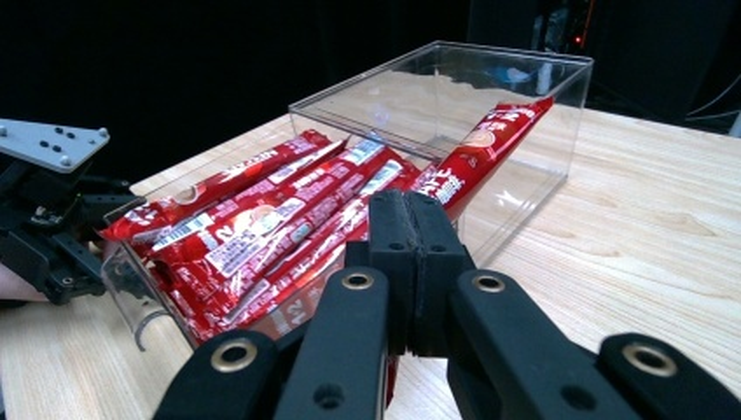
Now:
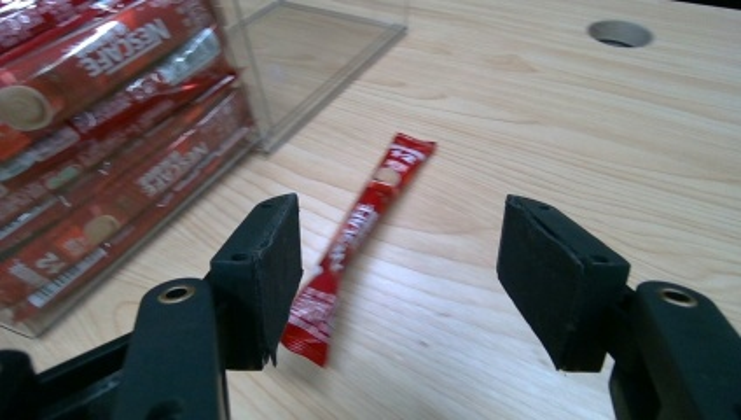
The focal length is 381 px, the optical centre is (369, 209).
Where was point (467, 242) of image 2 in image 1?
out of view
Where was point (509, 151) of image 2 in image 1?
[703, 328]
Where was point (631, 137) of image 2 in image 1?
out of view
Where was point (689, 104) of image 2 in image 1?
out of view
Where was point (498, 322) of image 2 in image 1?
out of view
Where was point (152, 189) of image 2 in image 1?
hidden
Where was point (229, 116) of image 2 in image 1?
hidden
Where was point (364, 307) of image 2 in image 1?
out of view
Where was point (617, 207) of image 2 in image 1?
out of view
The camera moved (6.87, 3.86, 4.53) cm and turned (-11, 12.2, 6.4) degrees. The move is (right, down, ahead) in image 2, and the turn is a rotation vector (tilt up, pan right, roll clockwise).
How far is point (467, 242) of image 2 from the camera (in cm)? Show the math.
Match in image 1: out of view, so can't triangulate
Depth ≈ 18.8 cm
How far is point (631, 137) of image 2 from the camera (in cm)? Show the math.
Match in image 1: out of view, so can't triangulate
Depth ≈ 23.2 cm
